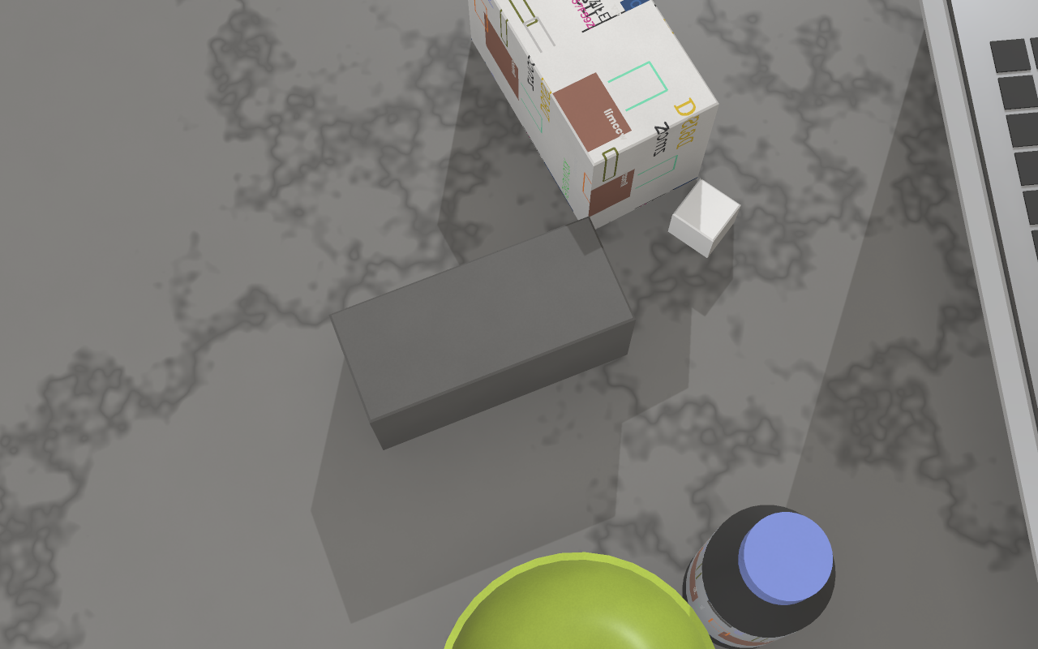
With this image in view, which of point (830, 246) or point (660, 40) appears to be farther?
point (830, 246)

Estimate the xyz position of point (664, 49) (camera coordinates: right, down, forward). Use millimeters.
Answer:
(60, -114, 550)

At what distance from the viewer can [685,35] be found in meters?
0.637

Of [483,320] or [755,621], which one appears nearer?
[755,621]

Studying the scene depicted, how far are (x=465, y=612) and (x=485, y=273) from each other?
13.6 cm

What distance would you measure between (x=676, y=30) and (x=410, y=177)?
0.483 feet

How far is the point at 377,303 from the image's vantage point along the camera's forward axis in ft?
1.777

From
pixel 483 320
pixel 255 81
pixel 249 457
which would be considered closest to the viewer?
pixel 483 320

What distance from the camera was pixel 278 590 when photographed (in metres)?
0.560

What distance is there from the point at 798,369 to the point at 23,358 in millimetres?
344

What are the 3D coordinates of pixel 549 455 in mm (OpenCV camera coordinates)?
(13, 57, 576)

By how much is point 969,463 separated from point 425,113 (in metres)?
0.292

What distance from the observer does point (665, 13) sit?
2.102 feet

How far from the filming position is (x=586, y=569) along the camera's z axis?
53.7 cm

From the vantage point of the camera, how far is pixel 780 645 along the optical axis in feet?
1.808

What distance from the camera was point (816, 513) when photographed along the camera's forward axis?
0.567m

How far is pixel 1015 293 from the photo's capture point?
0.584m
